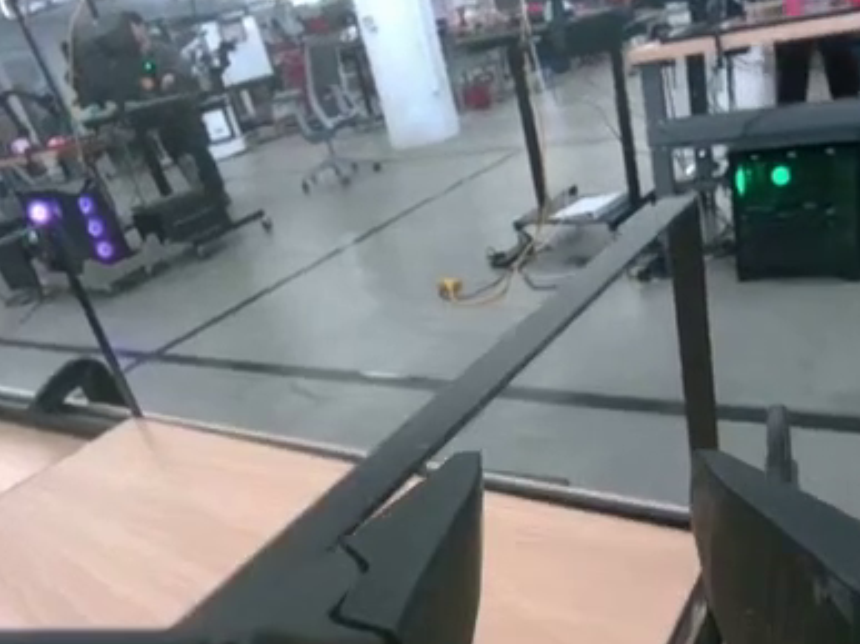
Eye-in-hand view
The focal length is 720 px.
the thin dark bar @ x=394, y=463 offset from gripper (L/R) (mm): left by 32
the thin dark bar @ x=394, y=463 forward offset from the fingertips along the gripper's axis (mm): 11
